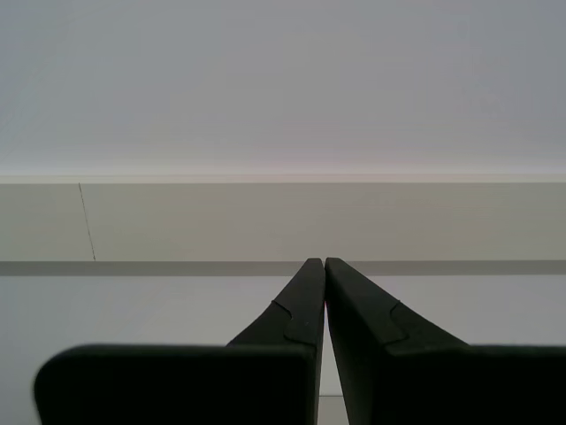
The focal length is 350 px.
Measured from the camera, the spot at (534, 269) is 20.4 inches away.
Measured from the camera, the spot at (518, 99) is 17.6 inches away.
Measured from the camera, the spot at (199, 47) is 16.8 inches away.
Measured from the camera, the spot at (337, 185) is 18.2 inches away.
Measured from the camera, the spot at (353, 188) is 18.3 inches away.
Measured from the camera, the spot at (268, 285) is 20.8 inches away.
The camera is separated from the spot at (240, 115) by 17.9 inches.
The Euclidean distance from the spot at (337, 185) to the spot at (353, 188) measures 0.9 inches.
